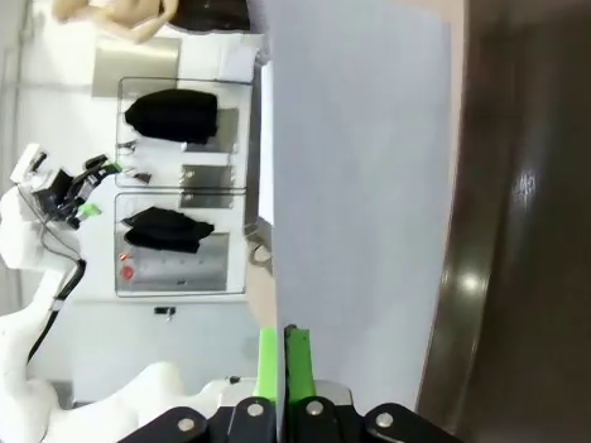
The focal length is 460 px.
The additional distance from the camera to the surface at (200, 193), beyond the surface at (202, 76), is 0.59m.
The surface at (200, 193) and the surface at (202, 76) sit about 1.14m from each other.
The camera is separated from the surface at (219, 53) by 3.68m.
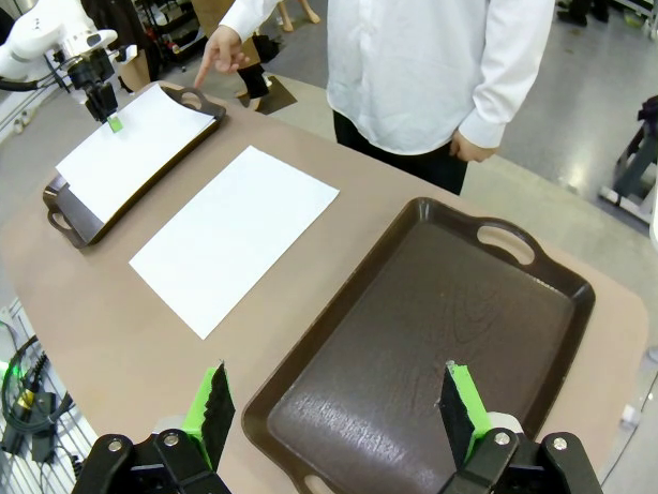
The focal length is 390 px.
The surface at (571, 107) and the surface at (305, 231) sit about 1.88m from each other.
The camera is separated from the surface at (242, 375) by 0.48m.
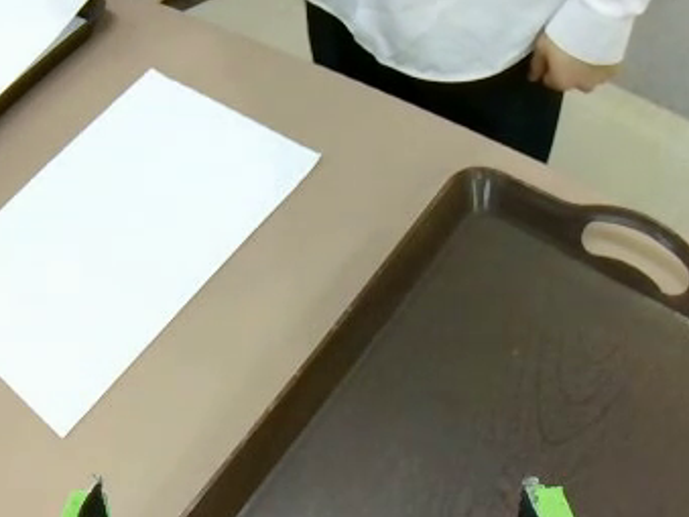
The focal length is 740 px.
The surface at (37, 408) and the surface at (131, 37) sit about 0.42m from each other.
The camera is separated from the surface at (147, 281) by 0.57m.
